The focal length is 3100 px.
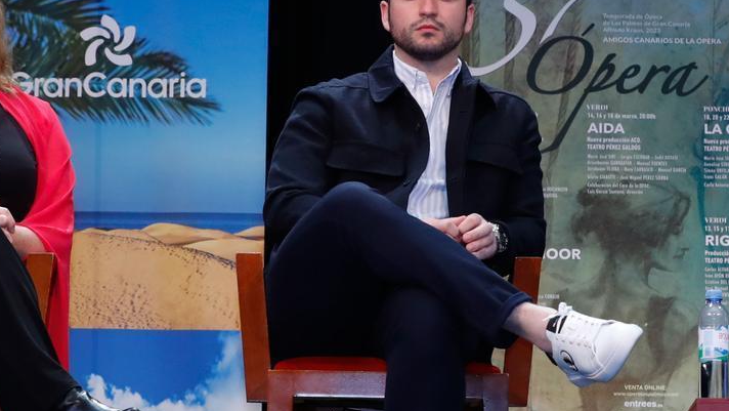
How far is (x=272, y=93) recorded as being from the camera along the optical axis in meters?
8.63

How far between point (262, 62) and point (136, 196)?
48 centimetres

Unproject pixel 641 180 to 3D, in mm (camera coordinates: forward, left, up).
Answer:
(8246, -734, 65)

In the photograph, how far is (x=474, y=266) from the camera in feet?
17.3

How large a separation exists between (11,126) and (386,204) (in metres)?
1.31

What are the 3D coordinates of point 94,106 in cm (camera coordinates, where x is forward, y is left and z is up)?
(806, 70, 26)

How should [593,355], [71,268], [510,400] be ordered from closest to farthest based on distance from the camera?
[593,355] < [510,400] < [71,268]

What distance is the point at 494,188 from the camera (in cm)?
627

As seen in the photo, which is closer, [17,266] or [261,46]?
[17,266]

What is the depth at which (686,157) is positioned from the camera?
27.1 ft

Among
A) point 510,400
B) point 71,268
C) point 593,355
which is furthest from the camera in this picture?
point 71,268

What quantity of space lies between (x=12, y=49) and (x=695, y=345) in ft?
6.44

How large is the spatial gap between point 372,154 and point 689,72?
222 cm

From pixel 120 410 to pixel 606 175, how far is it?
3238mm

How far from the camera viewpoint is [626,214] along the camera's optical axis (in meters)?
8.22

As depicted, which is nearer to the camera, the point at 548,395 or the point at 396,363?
the point at 396,363

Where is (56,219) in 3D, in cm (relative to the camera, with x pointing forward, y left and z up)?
(626, 62, -3)

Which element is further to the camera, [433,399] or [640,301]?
[640,301]

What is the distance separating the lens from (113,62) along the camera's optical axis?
26.5ft

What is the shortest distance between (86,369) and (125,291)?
0.72 feet

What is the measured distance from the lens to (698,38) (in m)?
8.32

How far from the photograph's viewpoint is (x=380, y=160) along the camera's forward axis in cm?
627

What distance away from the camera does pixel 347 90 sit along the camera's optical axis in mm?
6470
